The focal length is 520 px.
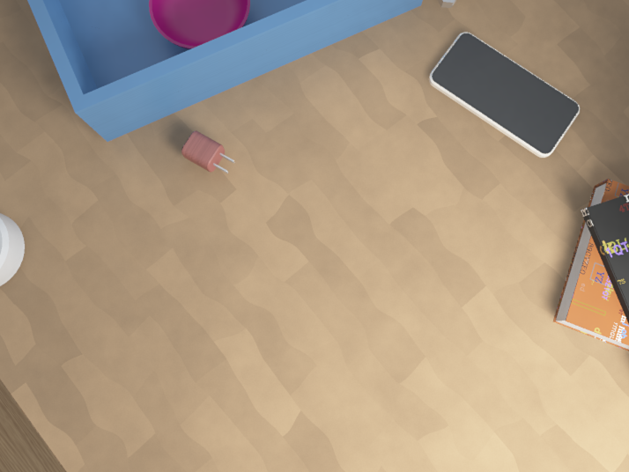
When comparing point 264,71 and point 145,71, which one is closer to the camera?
point 145,71

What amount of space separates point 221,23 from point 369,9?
0.538 feet

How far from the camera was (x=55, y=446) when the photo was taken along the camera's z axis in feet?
1.641

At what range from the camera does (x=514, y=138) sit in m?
0.550

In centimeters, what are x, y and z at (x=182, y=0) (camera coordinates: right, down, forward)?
(-14.7, -26.2, 57.7)

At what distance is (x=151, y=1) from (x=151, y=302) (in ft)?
1.041

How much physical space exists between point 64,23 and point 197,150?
0.205 m

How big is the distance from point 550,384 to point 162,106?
1.589ft

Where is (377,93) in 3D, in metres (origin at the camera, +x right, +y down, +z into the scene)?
(0.069, -0.156, 0.565)

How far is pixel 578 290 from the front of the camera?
497 millimetres

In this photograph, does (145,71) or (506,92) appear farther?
(506,92)

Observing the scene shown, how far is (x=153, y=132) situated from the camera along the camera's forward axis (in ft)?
1.830

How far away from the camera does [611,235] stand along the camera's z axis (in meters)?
0.496

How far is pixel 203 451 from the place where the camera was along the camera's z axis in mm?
498

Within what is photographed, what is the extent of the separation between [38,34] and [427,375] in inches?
21.99

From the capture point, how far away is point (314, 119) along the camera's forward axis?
22.04 inches

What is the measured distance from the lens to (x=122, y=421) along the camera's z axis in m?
0.504

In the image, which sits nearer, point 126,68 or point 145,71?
point 145,71

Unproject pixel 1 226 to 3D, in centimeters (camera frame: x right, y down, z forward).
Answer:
(-30.3, -0.9, 50.5)

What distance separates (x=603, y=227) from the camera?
1.633ft

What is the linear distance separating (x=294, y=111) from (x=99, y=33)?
235 mm
